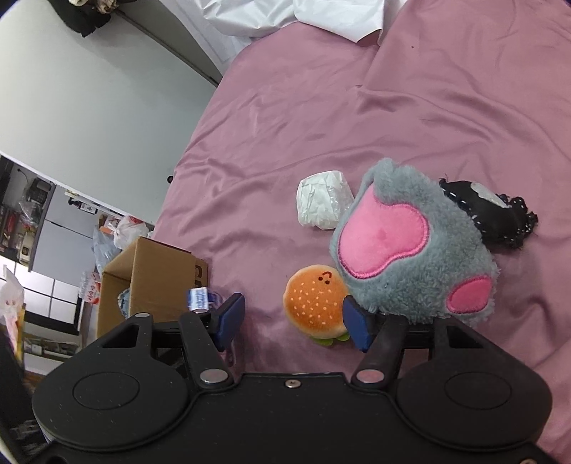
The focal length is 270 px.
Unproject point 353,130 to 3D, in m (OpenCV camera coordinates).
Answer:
(0.057, -0.099, 0.232)

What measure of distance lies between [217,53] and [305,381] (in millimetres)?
840

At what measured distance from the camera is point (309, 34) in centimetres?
34.2

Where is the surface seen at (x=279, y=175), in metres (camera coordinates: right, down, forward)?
(-0.013, -0.061, 0.267)

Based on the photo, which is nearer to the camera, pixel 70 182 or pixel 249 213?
pixel 249 213

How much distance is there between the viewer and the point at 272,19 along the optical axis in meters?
0.408

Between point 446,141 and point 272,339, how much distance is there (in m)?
0.215

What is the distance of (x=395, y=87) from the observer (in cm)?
21.2

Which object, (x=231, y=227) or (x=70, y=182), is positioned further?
(x=70, y=182)

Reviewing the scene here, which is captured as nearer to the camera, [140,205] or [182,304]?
[182,304]

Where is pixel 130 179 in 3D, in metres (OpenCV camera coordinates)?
(-0.823, -0.285, 1.154)

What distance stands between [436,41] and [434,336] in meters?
0.295

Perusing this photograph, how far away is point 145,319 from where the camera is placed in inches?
3.21

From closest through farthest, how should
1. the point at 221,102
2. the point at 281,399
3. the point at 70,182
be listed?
the point at 281,399
the point at 221,102
the point at 70,182

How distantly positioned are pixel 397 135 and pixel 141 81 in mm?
1435

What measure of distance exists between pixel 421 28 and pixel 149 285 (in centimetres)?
41.4

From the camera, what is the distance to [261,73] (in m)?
0.389

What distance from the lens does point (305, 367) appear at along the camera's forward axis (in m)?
0.188

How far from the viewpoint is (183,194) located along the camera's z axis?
40.2 cm

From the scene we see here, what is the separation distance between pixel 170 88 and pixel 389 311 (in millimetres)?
1566

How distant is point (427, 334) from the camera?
0.079m

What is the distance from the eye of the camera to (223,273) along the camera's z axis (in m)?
0.283

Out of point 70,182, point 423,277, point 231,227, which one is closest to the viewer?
point 423,277
